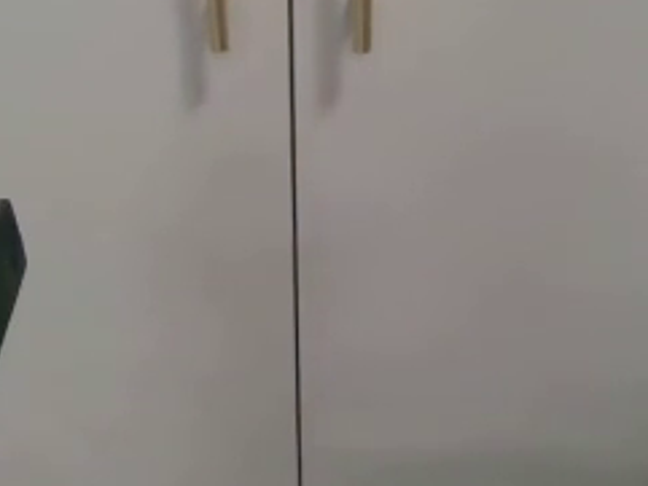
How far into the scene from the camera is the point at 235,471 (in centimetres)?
72.1

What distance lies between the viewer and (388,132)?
0.554 meters

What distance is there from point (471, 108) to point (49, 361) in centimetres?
36.1

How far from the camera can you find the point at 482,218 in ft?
1.925

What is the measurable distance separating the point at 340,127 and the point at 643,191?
7.97 inches

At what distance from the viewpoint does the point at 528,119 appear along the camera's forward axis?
1.799ft

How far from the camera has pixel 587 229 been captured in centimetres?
59.2

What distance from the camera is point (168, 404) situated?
0.679 meters

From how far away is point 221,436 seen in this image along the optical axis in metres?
0.699

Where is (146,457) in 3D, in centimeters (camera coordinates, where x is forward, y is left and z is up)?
(71.3, 14.6, -17.7)

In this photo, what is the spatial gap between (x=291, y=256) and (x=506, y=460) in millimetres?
262

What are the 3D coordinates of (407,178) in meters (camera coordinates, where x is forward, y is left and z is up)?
(0.572, -0.053, 0.041)

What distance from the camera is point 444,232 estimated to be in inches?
23.36

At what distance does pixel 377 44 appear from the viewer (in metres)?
0.522

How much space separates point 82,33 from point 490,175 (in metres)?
0.269

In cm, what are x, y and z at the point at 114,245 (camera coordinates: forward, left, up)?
(59.8, 14.4, -0.2)

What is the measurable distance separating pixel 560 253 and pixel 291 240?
7.19 inches

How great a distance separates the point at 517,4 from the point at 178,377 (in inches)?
14.22
